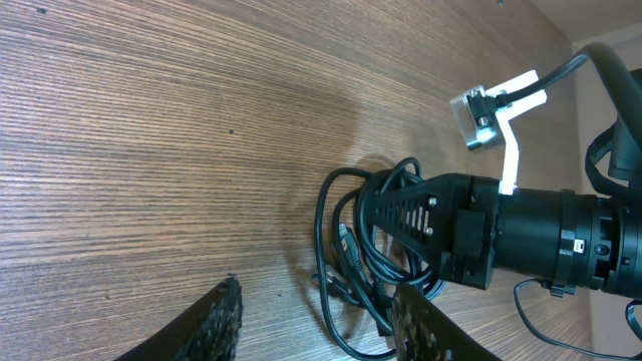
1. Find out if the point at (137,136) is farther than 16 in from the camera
No.
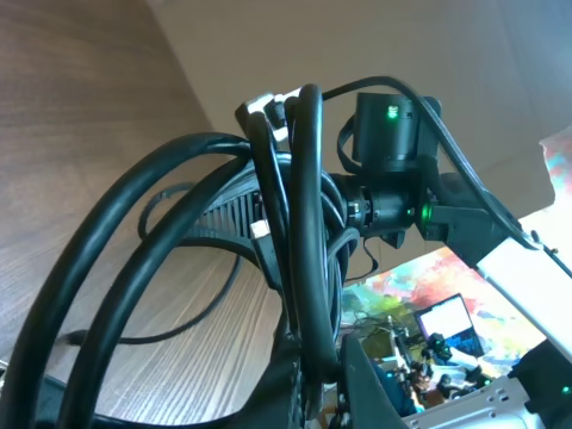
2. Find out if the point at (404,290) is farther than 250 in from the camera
No.
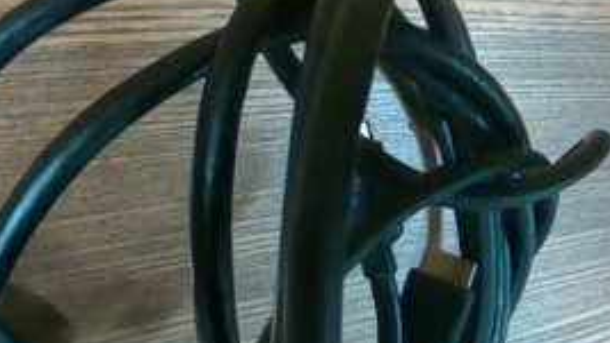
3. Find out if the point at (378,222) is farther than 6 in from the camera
No.
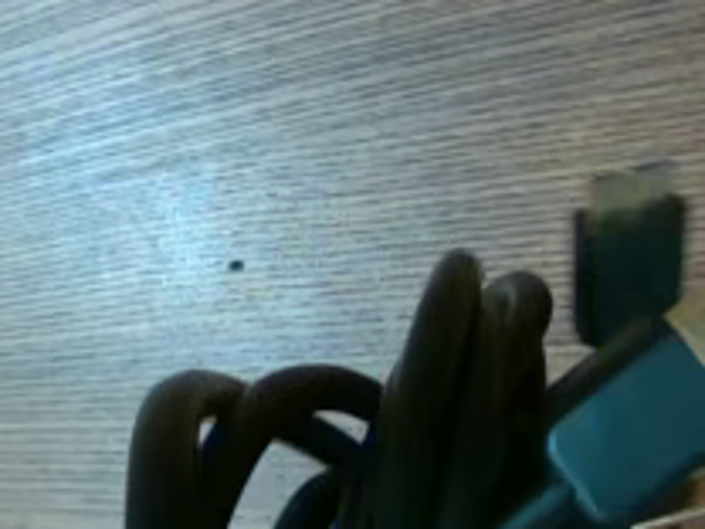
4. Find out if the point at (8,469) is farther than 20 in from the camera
No.
